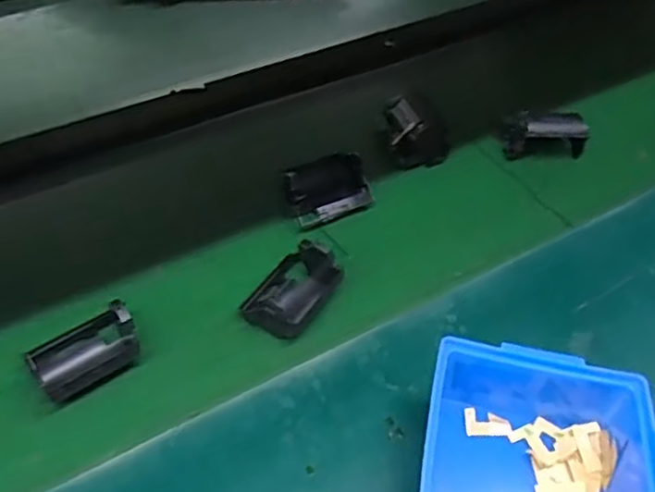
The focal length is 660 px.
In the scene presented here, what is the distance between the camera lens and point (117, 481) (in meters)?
0.38

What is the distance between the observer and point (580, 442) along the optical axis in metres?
0.41

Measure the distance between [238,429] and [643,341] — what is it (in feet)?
0.99

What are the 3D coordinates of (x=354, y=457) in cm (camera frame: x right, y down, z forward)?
(1.7, 13.2, 40.9)

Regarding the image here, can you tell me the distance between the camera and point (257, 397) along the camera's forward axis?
1.399 ft

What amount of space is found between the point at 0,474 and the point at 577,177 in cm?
53.2

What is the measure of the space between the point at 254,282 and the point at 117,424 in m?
0.14

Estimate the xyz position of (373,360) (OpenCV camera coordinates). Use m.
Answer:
(0.032, 0.079, 0.454)

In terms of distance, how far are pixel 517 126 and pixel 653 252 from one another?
6.76 inches

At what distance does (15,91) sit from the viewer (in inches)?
27.06

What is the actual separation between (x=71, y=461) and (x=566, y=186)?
47.7cm

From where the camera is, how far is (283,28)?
0.79 m

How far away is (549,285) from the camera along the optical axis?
1.653 feet

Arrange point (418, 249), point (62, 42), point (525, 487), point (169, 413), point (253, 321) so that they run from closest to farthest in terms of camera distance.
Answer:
point (525, 487) → point (169, 413) → point (253, 321) → point (418, 249) → point (62, 42)

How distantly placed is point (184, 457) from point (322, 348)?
0.12 meters

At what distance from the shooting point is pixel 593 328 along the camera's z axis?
487 mm

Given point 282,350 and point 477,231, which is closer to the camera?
point 282,350

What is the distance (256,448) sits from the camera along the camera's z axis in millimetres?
405

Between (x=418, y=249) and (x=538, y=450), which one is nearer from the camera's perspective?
(x=538, y=450)

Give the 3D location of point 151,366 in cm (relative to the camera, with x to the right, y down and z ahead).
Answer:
(-12.3, 8.5, 46.0)

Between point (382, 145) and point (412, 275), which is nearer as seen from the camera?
point (412, 275)

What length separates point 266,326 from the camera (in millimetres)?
479

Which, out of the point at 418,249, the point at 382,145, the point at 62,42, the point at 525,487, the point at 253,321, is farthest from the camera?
the point at 62,42
